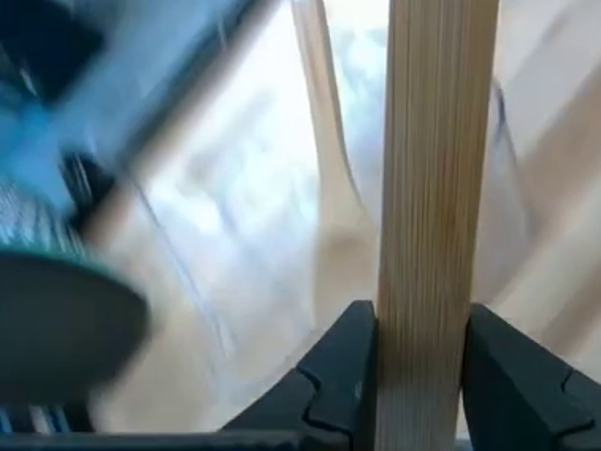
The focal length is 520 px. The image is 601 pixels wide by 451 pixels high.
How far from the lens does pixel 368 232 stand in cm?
28.8

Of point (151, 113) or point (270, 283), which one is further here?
point (151, 113)

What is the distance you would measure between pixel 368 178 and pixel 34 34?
2.728 metres

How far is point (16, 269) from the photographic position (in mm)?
334

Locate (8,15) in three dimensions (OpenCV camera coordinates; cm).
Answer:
(-130.7, -94.9, 251.1)

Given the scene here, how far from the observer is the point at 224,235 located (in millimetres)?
414

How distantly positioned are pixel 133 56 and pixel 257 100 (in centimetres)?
235.4

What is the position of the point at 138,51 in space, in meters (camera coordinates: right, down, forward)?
(-0.758, -0.824, 2.568)

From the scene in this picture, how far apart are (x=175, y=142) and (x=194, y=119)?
0.028 meters

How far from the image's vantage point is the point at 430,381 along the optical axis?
0.093 meters

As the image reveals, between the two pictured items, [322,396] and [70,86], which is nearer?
[322,396]

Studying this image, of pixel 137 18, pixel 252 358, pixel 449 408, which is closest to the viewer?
pixel 449 408

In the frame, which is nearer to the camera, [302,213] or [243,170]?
[302,213]

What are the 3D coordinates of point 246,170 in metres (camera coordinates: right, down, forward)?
(-0.043, -0.044, 0.430)

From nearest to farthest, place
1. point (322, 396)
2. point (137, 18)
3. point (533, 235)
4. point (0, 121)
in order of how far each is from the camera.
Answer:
point (322, 396), point (533, 235), point (137, 18), point (0, 121)

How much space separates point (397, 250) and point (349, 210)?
0.677 feet

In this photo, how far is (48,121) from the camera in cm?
283.4

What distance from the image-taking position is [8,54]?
2.602 m

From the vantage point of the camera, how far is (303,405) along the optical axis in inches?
2.46

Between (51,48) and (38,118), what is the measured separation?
1.385 ft

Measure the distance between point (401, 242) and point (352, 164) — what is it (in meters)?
0.283

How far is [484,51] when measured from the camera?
0.249ft

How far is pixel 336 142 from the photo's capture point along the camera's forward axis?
29.8 cm
